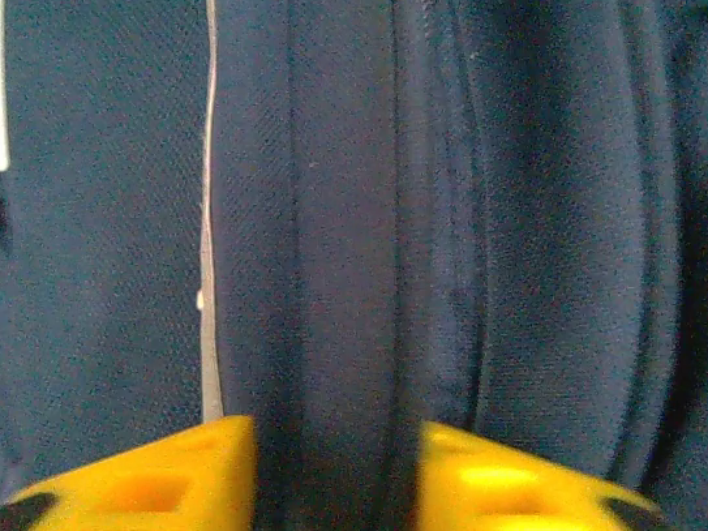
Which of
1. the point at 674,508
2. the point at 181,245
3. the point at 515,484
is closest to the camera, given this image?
the point at 515,484

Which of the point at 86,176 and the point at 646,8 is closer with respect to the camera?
the point at 646,8

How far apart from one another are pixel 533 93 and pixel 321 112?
0.044 m

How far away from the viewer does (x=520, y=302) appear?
0.331ft

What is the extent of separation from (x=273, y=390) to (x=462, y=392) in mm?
37

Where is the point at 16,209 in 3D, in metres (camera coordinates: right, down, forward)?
(-0.107, -0.018, 0.155)

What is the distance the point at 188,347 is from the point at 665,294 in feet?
0.345

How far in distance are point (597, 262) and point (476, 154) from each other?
0.100ft

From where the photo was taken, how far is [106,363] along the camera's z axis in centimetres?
13.3

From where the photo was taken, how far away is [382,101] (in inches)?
3.52

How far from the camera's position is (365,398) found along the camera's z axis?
8.7 cm

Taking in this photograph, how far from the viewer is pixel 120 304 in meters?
0.133

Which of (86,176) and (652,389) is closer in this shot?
(652,389)

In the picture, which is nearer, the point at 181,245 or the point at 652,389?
the point at 652,389

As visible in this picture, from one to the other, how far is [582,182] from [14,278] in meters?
0.162

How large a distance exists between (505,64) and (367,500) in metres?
0.086

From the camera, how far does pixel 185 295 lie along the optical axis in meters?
0.129

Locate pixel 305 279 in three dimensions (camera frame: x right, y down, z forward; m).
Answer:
(-0.009, 0.003, 0.091)

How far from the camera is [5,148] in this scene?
0.160 metres

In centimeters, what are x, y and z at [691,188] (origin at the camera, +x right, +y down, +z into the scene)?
(6.4, -1.5, 10.0)

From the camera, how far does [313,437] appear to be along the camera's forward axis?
0.294 feet

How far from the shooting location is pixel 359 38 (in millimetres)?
89

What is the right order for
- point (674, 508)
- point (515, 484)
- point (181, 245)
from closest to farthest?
point (515, 484)
point (674, 508)
point (181, 245)
